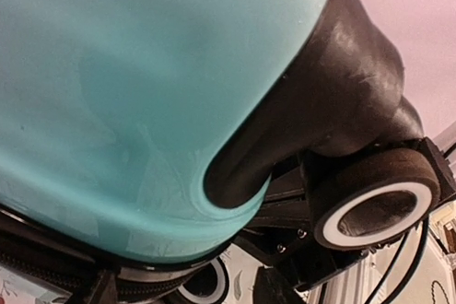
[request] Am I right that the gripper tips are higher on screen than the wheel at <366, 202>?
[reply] No.
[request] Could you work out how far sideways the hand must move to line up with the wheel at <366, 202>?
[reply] 67 millimetres right.
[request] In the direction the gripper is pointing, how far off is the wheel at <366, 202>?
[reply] 16 millimetres.
